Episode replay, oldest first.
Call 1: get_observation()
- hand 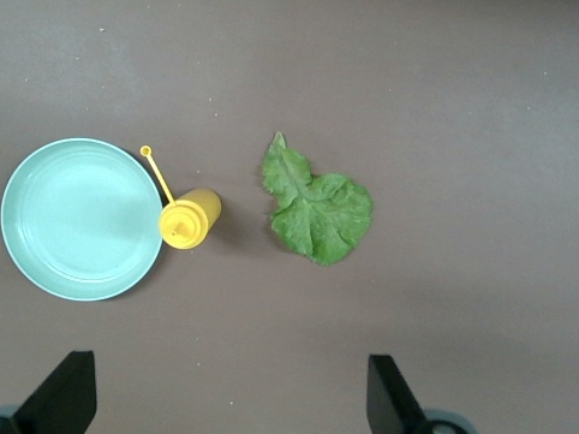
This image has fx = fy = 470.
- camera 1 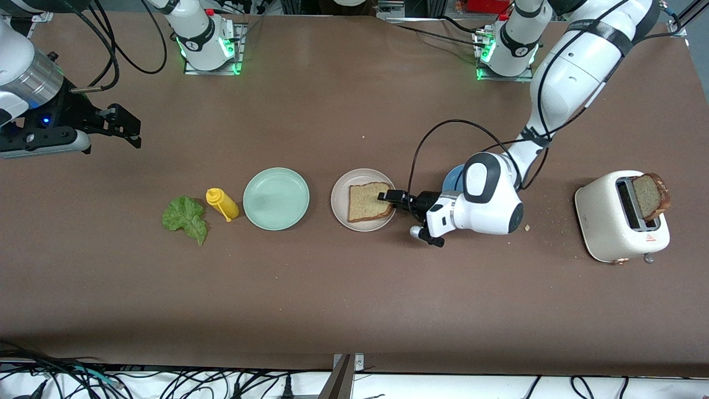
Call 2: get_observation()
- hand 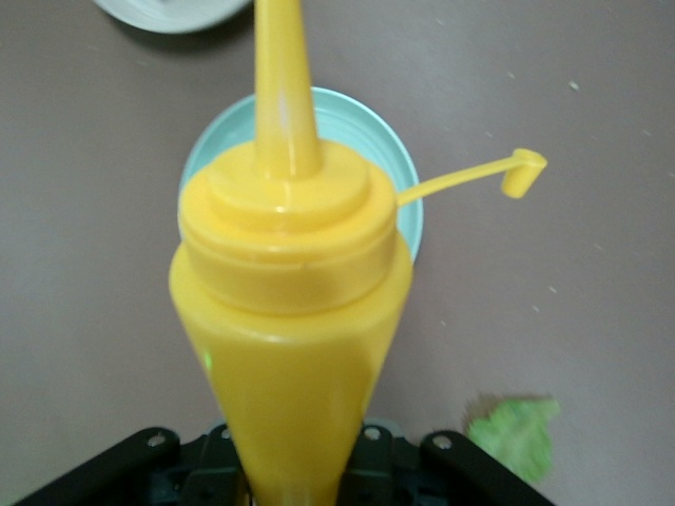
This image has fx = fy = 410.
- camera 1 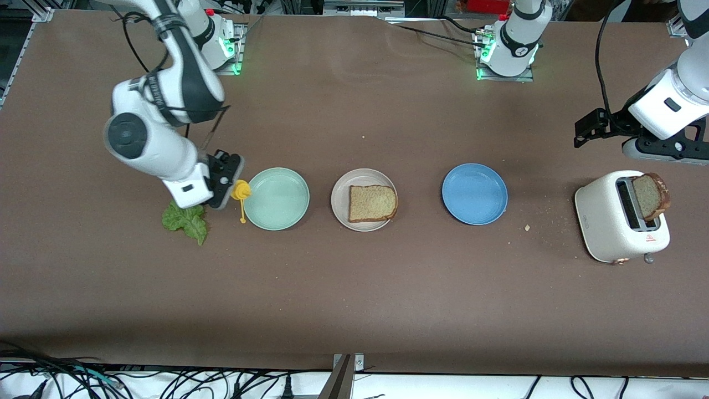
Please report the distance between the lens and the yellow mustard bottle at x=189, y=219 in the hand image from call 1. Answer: 426 mm
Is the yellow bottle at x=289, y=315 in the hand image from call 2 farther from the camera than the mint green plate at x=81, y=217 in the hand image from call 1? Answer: no
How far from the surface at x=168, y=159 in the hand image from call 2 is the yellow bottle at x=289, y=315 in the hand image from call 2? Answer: 350 mm
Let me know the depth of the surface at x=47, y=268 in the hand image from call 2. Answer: 394 mm
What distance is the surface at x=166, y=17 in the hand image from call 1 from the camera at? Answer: 545 mm
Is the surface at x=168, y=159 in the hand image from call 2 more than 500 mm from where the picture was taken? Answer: no
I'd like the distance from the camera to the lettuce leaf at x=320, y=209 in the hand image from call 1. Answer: 571 mm
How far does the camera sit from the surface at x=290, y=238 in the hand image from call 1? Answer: 564 mm
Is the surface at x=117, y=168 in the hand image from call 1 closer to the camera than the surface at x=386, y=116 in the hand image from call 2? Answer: no
